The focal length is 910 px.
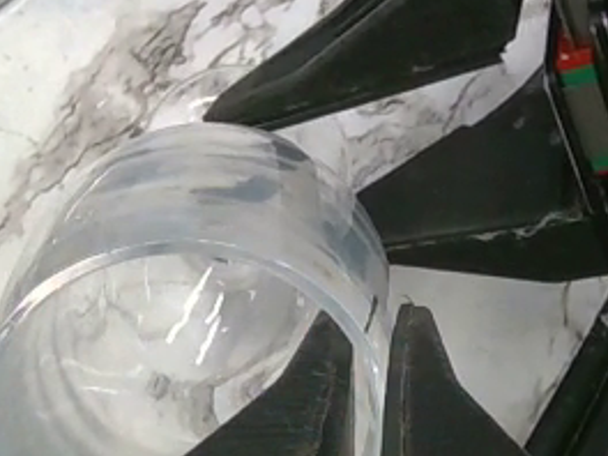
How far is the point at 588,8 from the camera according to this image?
0.179 meters

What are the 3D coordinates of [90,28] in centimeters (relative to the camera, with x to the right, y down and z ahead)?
(-8.3, -7.9, 36.9)

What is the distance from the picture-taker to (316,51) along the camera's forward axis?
0.709ft

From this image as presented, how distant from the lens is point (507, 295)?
1.154ft

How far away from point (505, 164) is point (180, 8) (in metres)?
0.197

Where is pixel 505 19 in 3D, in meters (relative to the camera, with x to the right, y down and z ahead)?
(0.042, -0.043, 0.182)

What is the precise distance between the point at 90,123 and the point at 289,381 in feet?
0.862

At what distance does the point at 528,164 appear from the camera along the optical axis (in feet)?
0.735

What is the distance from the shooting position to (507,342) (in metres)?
0.345

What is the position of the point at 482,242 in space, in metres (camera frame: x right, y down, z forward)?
(0.044, 0.004, 0.217)

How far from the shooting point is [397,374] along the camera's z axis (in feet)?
0.365

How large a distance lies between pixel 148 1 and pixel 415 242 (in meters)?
0.203

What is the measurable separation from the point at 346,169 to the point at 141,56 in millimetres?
93

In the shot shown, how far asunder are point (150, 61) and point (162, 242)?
23.4 centimetres

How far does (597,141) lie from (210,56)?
21.2 centimetres

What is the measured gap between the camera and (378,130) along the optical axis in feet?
1.217

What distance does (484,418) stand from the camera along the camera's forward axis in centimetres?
9.6

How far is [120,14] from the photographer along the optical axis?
0.374 metres
